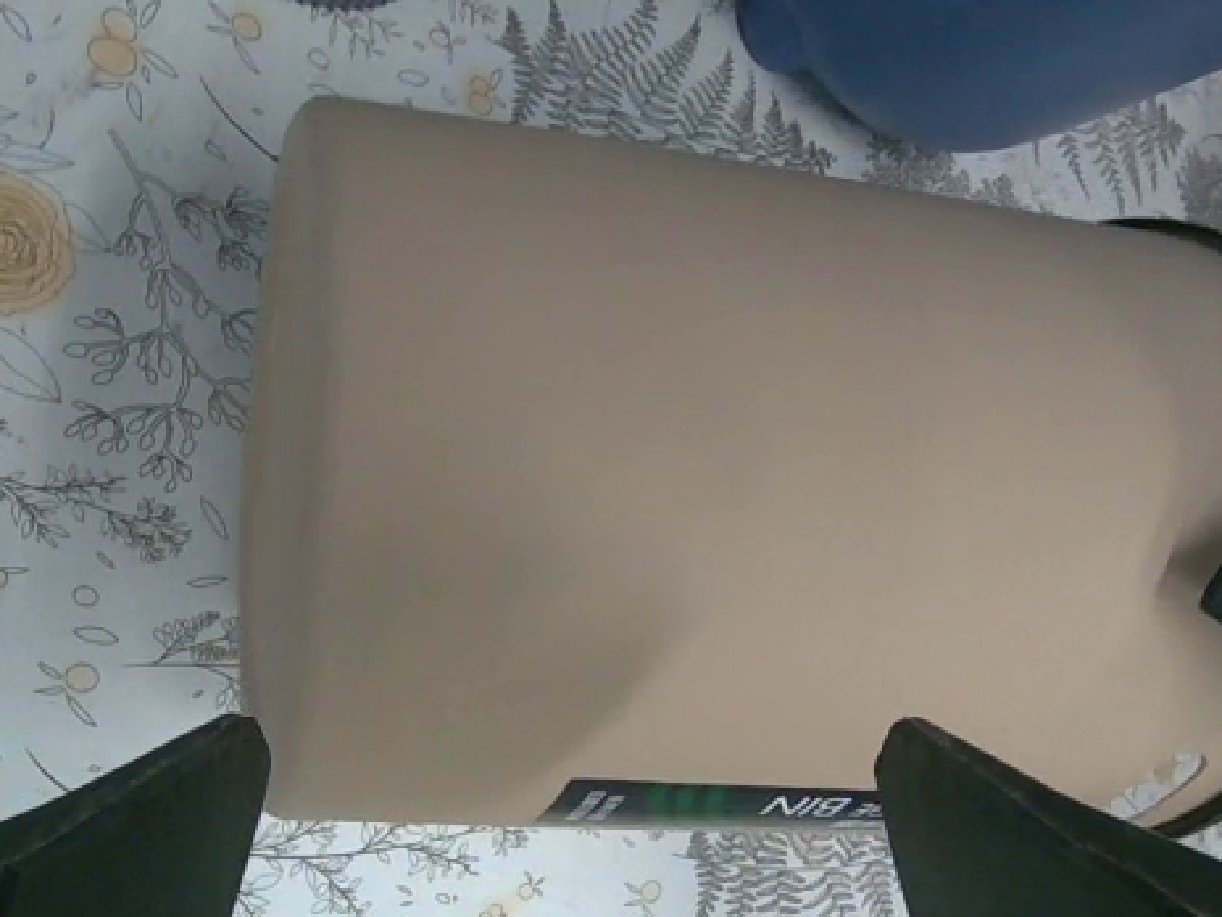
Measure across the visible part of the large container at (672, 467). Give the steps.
Actual size ≈ 12.9 cm
Edge pixels: (787, 818), (847, 186)
Apparent size = √((847 - 787)² + (818 - 186)²) = 635 px
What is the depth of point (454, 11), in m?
0.347
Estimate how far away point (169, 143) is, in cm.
29.9
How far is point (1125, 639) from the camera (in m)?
0.211
